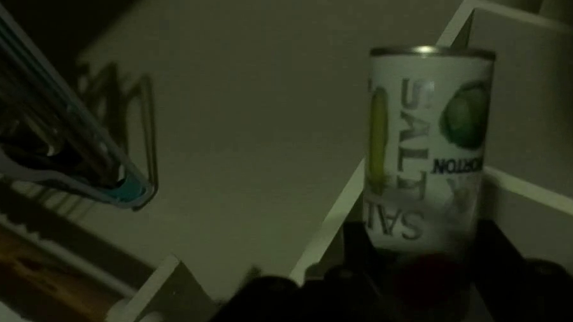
closer to camera (the point at 188,130 vs the white salt shaker at 424,130): The white salt shaker at 424,130
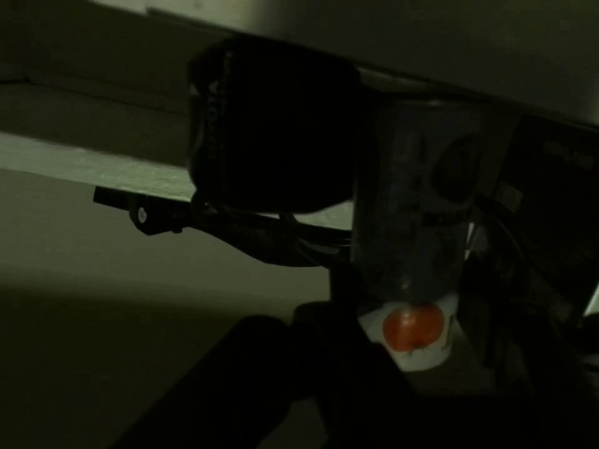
closer to camera (the small bottle at 410,239 vs the point at 103,232): The small bottle at 410,239
